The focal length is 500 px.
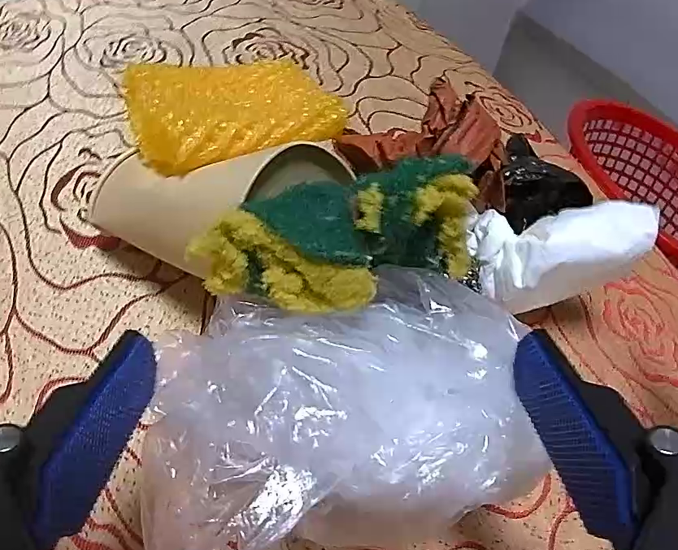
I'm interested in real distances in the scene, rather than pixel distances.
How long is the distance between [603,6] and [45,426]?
2.395 m

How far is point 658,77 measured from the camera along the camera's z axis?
1.672 metres

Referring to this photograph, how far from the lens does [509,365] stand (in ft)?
0.376

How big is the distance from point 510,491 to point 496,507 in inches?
2.02

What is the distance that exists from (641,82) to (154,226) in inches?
88.60

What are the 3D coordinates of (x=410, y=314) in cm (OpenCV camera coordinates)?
(1.7, 0.9, 11.6)

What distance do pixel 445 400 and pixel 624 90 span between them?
226.4 cm

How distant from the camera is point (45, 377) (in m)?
0.158

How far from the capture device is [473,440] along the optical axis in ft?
0.348

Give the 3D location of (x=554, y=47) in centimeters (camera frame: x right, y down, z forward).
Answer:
(104.3, -105.2, 205.1)

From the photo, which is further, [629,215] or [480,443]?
[629,215]

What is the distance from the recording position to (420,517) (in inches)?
4.12

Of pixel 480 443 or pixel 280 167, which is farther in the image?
pixel 280 167

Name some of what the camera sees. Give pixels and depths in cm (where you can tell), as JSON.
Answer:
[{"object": "green-yellow sponge", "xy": [332, 234], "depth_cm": 11.1}, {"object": "tipped paper cup", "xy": [185, 192], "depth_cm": 14.3}, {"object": "crumpled clear plastic bag", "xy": [332, 420]}, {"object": "red basket", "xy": [674, 192], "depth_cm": 39.9}, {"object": "black bag", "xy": [535, 186], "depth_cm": 19.6}]

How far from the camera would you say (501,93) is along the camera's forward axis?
1.104ft

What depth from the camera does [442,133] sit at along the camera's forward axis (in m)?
0.164

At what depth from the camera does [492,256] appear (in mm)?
181

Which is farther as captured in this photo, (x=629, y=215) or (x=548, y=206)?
(x=548, y=206)
